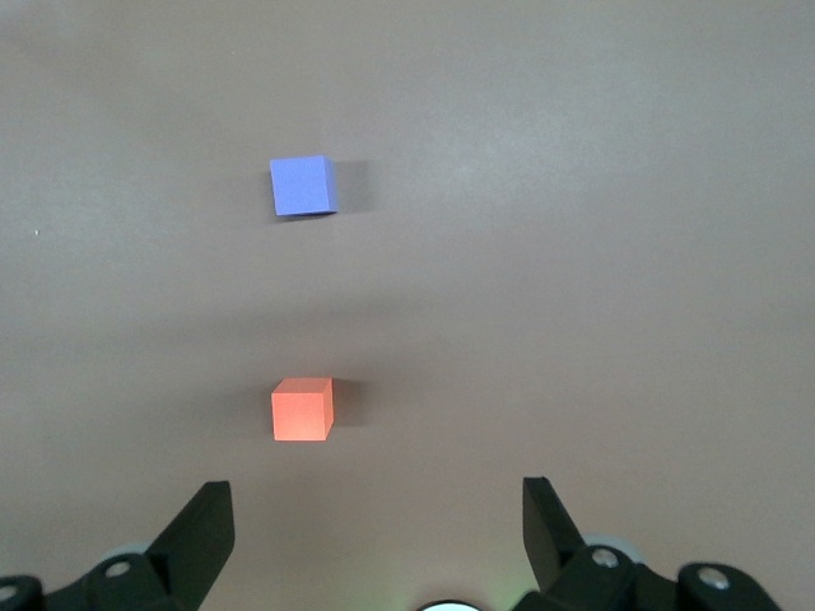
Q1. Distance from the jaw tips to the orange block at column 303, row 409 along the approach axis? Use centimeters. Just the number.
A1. 41.0

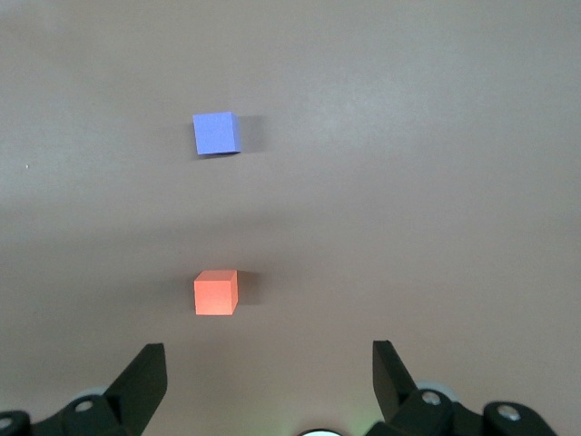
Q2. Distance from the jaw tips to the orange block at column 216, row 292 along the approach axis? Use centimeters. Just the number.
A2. 41.1

